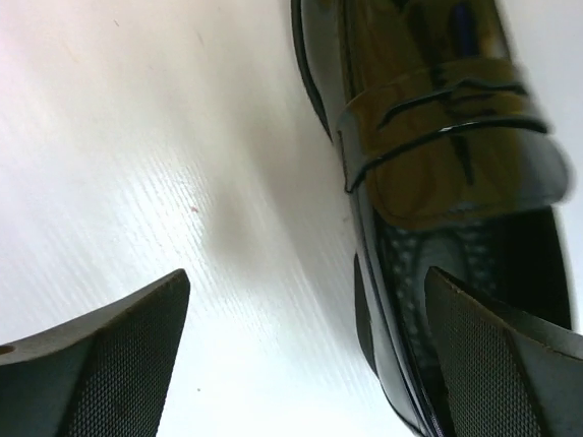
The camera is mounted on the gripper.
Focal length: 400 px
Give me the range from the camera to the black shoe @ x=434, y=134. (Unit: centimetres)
14.1 cm

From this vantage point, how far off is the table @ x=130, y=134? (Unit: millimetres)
210 mm

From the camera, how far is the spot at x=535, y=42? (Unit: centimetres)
21.7 cm

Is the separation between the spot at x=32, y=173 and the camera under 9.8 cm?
no

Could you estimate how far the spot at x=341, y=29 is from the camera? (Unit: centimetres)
16.7 cm

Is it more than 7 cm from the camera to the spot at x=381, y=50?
yes

